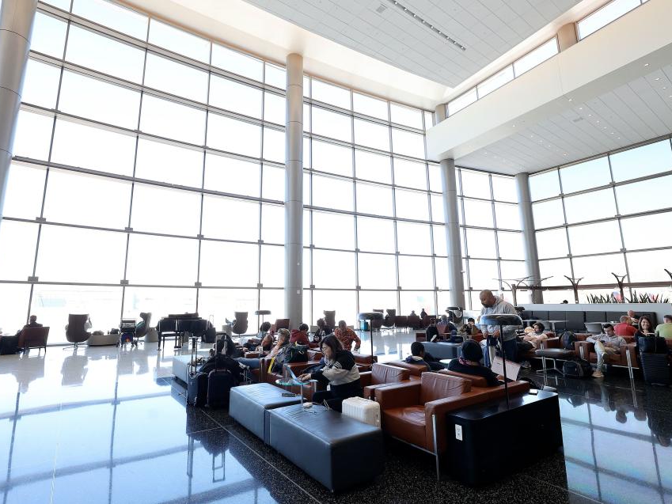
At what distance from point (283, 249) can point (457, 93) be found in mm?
12094

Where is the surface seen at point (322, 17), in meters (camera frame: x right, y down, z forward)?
(-0.41, -6.92, 9.95)

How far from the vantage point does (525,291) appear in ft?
61.8

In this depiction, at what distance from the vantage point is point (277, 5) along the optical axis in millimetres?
9506

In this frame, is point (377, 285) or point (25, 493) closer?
point (25, 493)

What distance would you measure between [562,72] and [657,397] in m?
11.2

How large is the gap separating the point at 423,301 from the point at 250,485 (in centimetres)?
1471

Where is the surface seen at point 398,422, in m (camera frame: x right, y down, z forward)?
(0.55, 1.52, 3.04)

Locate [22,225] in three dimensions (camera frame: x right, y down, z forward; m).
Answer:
(-8.88, -0.76, 9.20)

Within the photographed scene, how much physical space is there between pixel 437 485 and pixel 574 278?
18.7 metres

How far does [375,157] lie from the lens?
16.3m

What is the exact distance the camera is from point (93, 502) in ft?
7.28

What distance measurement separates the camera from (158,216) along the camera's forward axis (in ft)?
37.1

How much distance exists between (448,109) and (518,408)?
18130 mm

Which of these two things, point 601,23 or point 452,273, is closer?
point 601,23

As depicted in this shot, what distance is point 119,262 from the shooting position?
10.5m

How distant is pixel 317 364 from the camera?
15.2 ft

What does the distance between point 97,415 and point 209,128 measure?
36.8 feet

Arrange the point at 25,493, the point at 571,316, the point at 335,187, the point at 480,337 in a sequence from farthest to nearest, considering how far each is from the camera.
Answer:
1. the point at 335,187
2. the point at 571,316
3. the point at 480,337
4. the point at 25,493

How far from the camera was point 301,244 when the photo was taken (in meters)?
12.9

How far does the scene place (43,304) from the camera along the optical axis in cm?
939

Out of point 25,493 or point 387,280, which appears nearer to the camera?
point 25,493

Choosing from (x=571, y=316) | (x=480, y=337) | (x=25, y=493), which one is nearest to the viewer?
(x=25, y=493)
